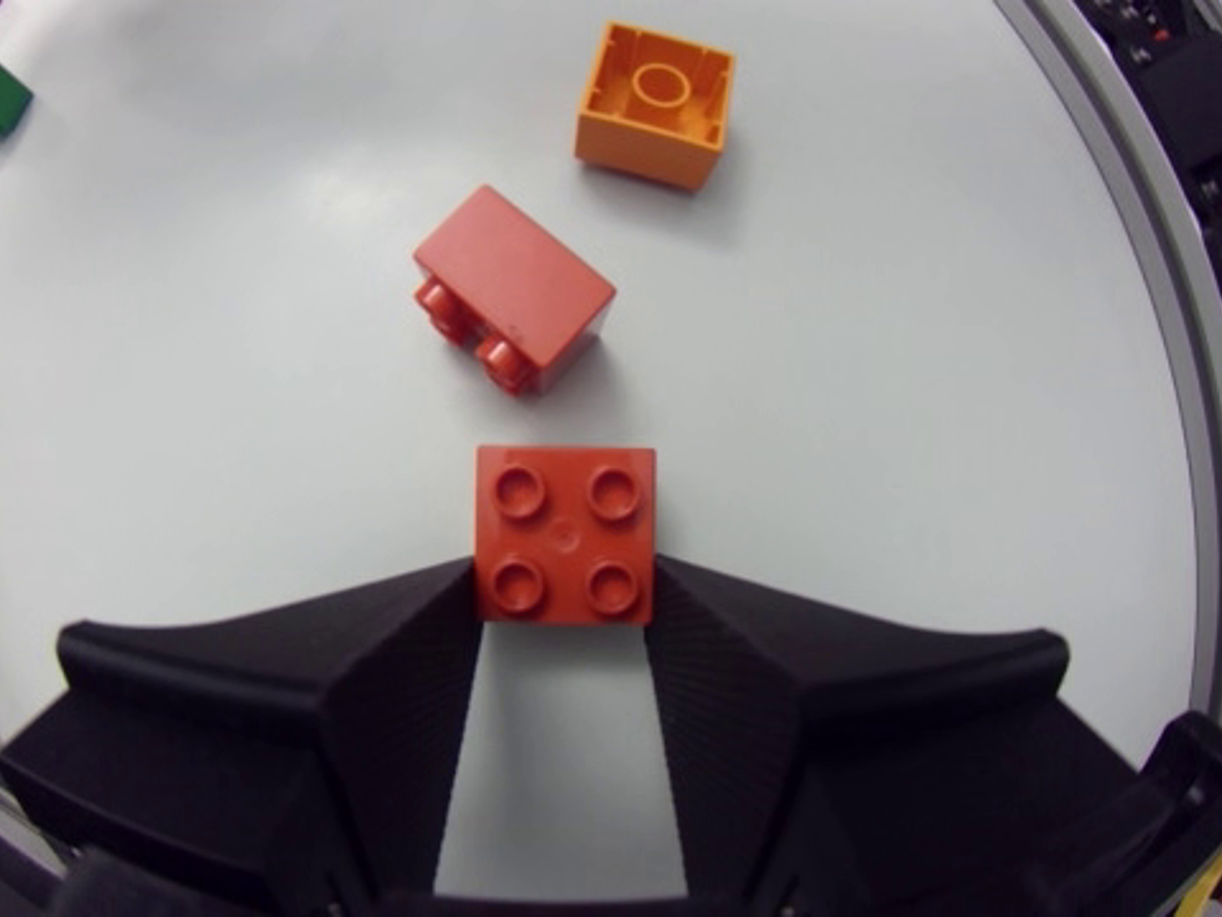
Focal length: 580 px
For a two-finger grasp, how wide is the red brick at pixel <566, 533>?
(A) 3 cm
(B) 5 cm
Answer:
A
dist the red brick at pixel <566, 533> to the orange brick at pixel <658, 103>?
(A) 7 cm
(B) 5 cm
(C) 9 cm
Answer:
C
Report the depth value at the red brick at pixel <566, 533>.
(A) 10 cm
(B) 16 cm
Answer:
A
